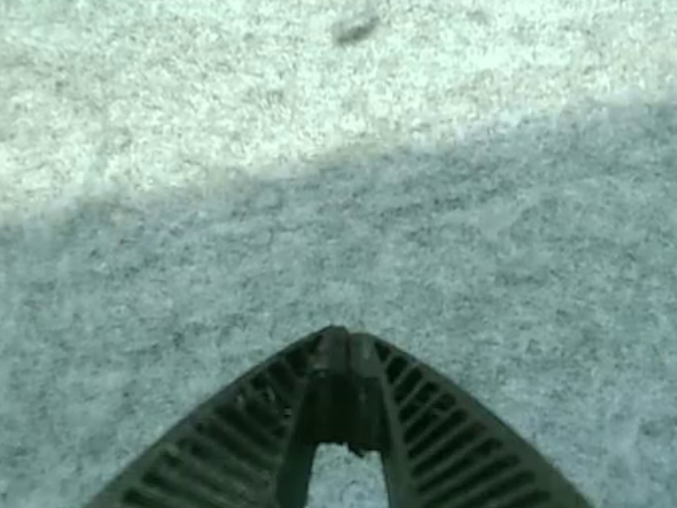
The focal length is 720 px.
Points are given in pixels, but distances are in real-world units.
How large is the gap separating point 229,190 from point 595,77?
0.10m

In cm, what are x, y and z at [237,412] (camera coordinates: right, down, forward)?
(-1.4, 2.2, 10.6)

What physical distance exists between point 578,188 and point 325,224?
0.06 metres

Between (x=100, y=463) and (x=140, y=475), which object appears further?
(x=100, y=463)

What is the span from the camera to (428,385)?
0.11 metres

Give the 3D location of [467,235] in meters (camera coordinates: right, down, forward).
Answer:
(0.031, -0.004, 0.175)

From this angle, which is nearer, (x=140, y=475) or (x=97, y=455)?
(x=140, y=475)

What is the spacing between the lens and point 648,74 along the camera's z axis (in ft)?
0.59

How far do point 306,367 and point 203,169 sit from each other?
3.27 inches

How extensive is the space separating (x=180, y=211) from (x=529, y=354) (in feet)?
0.30

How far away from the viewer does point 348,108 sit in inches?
7.29

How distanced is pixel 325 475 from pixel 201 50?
112 millimetres

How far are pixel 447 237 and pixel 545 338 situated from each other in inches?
1.31

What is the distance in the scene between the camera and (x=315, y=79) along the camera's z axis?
0.617 feet

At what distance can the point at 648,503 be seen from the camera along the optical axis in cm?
15.9

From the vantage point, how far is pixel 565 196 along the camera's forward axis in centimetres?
17.5

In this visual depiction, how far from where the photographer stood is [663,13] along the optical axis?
18.2cm

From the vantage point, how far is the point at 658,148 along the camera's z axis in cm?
17.5

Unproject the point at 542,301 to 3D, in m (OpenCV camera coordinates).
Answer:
(0.049, 0.011, 0.170)

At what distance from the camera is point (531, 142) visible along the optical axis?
7.03 inches
